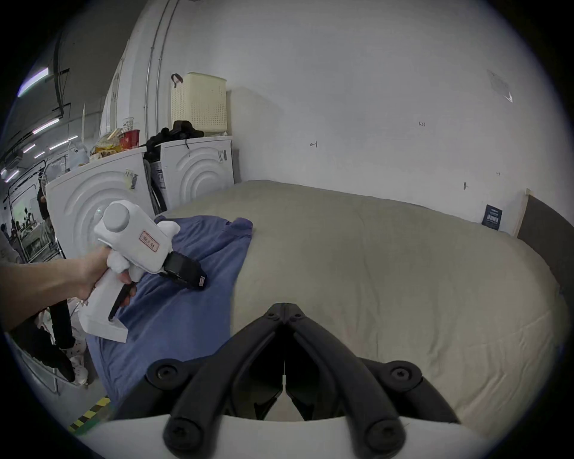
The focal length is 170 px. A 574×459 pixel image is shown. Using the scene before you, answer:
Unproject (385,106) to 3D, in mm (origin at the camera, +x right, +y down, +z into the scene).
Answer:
(548, -687, 676)

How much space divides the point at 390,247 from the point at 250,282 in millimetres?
363

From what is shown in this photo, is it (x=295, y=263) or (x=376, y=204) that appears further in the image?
(x=376, y=204)

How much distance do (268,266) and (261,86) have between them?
126.0 cm

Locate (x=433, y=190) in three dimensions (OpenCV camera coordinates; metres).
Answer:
(0.847, -0.227, 0.730)

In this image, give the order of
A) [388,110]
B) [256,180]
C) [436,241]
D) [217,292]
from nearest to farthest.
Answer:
[217,292] → [436,241] → [388,110] → [256,180]

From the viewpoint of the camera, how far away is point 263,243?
1.404 feet

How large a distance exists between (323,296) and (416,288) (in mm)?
195

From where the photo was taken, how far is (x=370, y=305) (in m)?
0.25

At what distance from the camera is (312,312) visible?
0.811 ft

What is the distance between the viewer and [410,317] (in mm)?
212

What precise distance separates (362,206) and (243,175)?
1.00 m

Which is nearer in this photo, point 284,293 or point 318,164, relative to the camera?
point 284,293

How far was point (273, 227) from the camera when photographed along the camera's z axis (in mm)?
505

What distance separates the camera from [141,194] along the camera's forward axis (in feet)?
2.08

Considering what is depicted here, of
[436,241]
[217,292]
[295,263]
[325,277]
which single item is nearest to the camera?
[217,292]

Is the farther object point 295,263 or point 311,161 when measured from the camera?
point 311,161

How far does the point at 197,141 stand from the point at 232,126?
46.0 cm

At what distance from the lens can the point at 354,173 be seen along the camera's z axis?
36.94 inches

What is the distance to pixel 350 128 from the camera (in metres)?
0.83

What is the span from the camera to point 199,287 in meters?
0.28

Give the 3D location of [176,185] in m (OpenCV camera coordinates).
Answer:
(-0.627, -0.253, 0.815)

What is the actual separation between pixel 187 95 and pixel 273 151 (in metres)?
0.74
